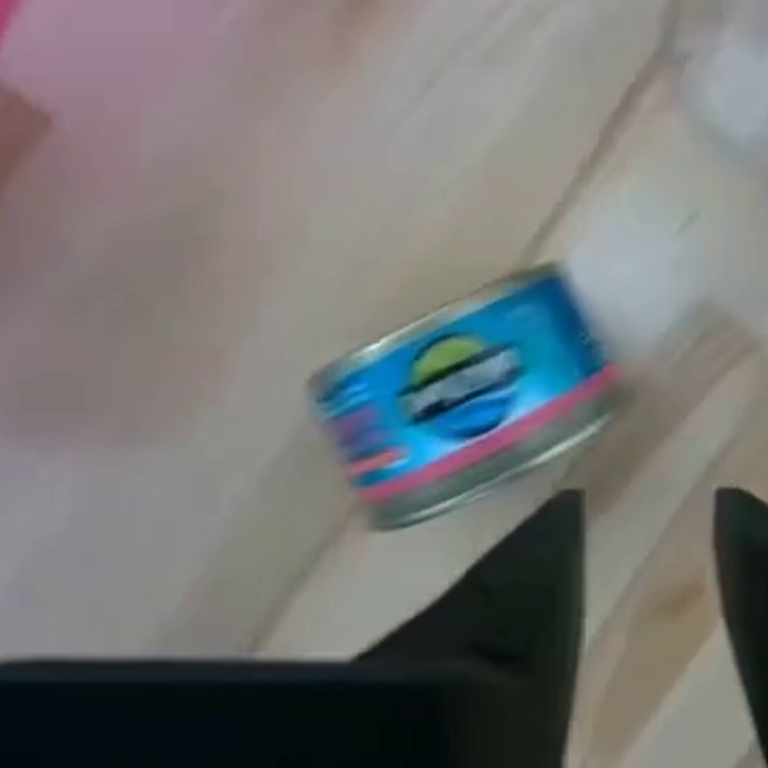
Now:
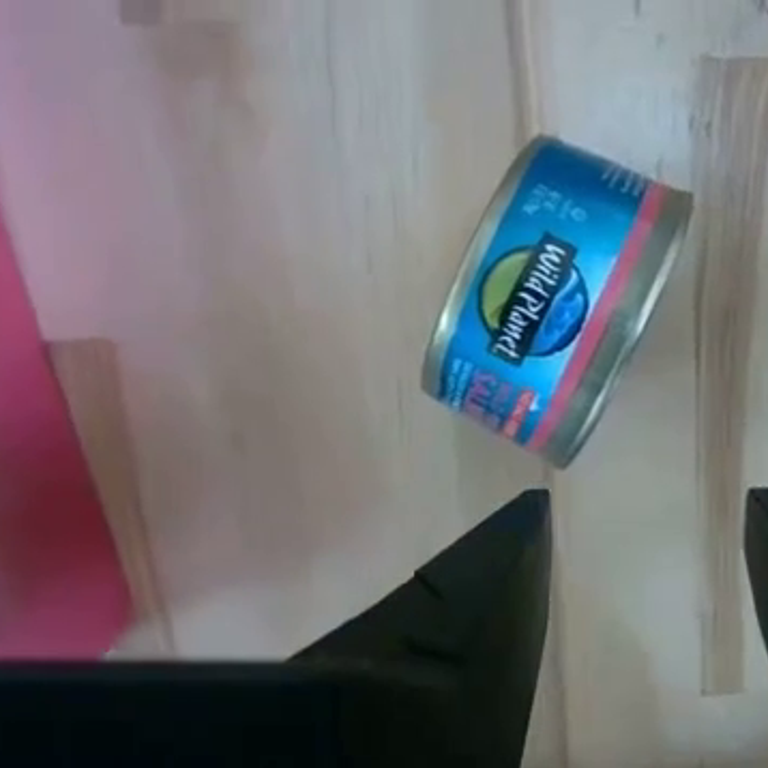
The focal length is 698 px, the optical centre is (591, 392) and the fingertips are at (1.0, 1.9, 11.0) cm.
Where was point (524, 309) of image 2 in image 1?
[451, 386]
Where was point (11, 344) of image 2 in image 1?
out of view
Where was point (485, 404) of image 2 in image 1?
[353, 434]
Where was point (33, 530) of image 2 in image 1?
out of view
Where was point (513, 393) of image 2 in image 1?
[385, 443]
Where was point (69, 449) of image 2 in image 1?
out of view
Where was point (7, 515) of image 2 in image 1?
out of view
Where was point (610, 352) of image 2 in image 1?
[492, 469]
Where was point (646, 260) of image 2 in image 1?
[572, 417]
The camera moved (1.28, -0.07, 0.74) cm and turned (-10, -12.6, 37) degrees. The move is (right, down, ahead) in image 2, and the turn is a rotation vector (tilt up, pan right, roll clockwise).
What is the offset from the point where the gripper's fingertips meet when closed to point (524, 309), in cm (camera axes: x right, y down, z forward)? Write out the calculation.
Same point in image 1: (451, 386)
Lens distortion: small
Without the rotation = (451, 386) rotated by (10, 12.6, -37) degrees = (582, 309)
Parallax in x = 582 - 524 = 58 px
Pixels from centre = 582 - 591 = -9 px
Depth = (focal length * move right - pixels from centre * move ahead) / parallax = (698 * 1.28 - (-9) * 0.74) / 58 = (893.44 - (-6.66)) / 58 = 900.1 / 58 = 15.5 cm
Right of the camera = (x - centre x) * depth / focal length = (524 - 591) * 15.5 / 698 = -1.5 cm
Down from the camera = (y - centre y) * depth / focal length = (309 - 392) * 15.5 / 698 = -1.8 cm
From the fingertips = (right, down, depth) - fingertips = (-1.5, -1.8, 15.5) - (1.0, 1.9, 11.0) = (-2.5, -3.7, 4.5) cm
Would the fingertips close on that exact spot? no
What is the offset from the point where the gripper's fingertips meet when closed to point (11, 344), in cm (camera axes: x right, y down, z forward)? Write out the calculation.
Same point in image 1: out of view, so can't triangulate
Estimated depth ~ 21.7 cm
Right of the camera ~ -18.3 cm
Down from the camera ~ -1.5 cm
From the fingertips = (right, down, depth) - fingertips = (-18.3, -1.5, 21.7) - (1.0, 1.9, 11.0) = (-19.3, -3.4, 10.7) cm
Would the fingertips close on that exact spot? no
